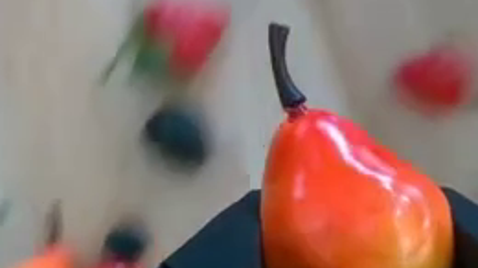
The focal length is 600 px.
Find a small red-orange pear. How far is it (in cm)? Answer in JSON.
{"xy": [352, 230], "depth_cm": 8.7}
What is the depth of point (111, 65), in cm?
25.0
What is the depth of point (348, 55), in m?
0.240
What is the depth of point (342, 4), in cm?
24.5
